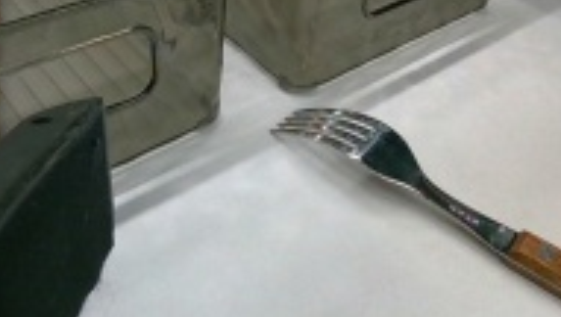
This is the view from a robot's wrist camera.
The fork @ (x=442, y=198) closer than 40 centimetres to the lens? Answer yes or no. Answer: Yes.
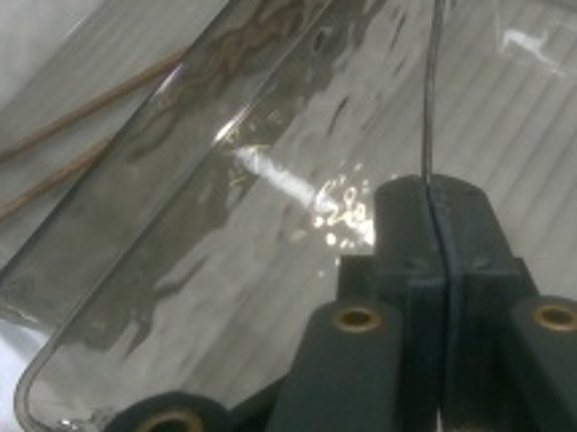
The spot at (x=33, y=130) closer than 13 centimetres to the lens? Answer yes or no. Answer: No.
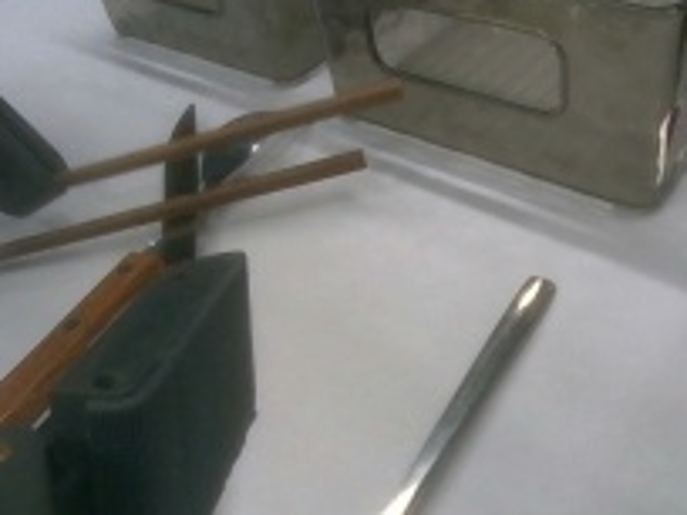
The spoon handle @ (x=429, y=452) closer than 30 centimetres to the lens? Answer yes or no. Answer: Yes.
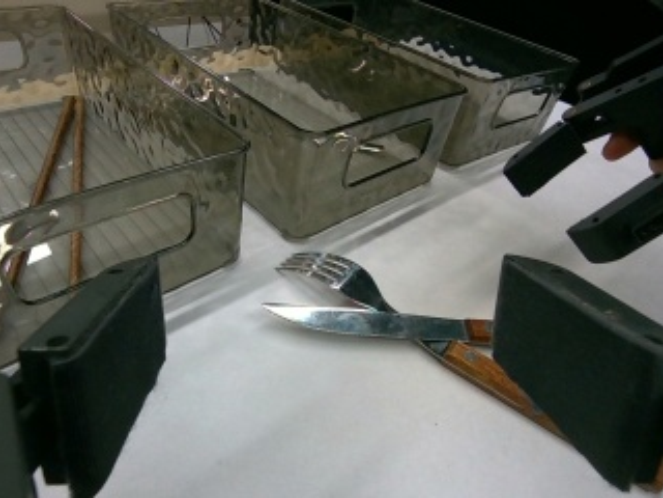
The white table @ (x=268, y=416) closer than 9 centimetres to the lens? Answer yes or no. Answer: No.
